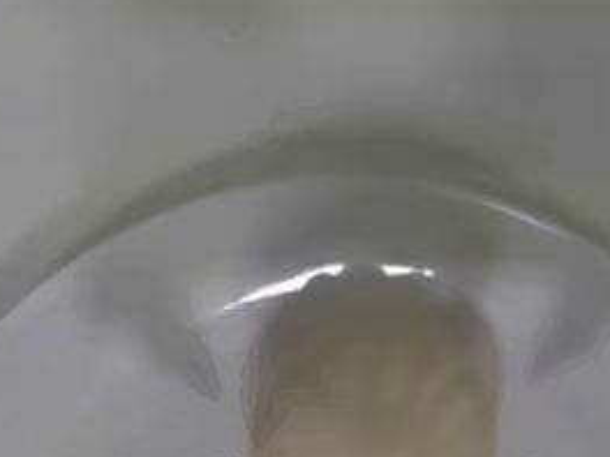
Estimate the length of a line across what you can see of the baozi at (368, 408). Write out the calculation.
Physical size ≈ 8.9 cm
Opposite edges: (243, 408), (500, 408)
Size in pixels = 500 − 243 = 257 px
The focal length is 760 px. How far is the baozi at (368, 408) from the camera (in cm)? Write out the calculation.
Distance from the camera = focal length × physical size ÷ size in pixels = 760 × 8.9 ÷ 257 = 26.3 cm
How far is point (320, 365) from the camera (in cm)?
25.9
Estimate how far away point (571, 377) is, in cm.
26.6
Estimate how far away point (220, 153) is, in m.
0.263
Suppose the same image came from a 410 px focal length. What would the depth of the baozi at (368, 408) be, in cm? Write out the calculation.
Distance from the camera = focal length × physical size ÷ size in pixels = 410 × 8.9 ÷ 257 = 14.2 cm
